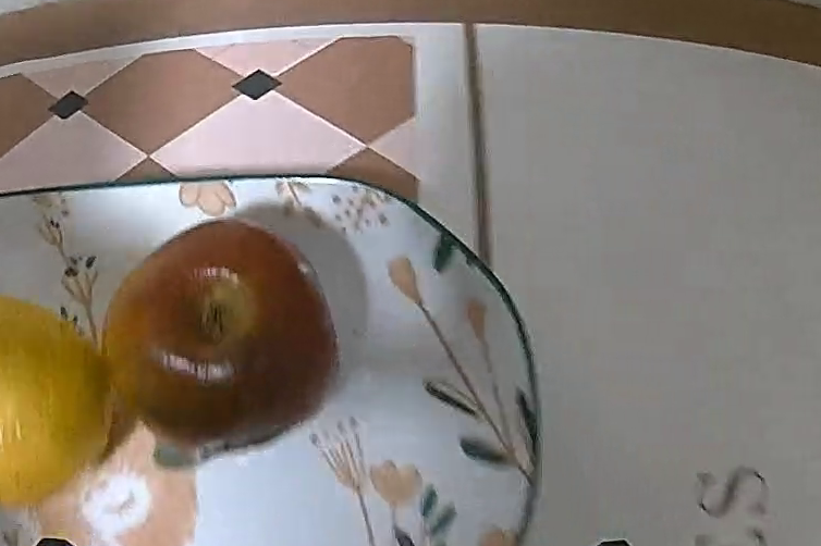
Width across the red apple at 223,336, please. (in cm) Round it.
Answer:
about 6 cm
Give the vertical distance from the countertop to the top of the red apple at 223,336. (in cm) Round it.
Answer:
about 6 cm
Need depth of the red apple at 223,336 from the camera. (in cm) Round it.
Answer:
about 16 cm
